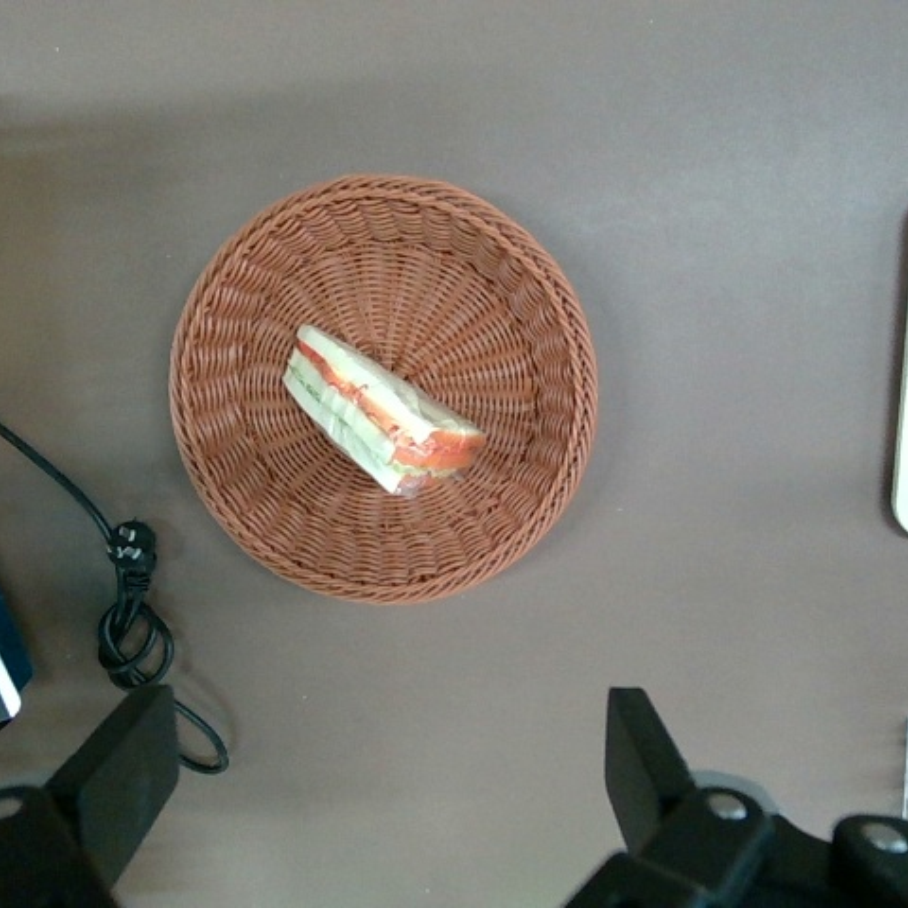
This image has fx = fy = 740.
> vertical distance from gripper axis to the plastic-wrapped white-bread sandwich (tool frame) in inches?
Up by 0.9 inches.
> How far is the basket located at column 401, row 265 in front of your fingers, counting only the direction they point in inches?
15.1 inches.
> how far is the basket off the gripper line vertically in the hand cam
Measure in inches.
Up by 5.2 inches.
> Where along the depth axis is the plastic-wrapped white-bread sandwich, counting from the camera in inches?
17.2 inches.
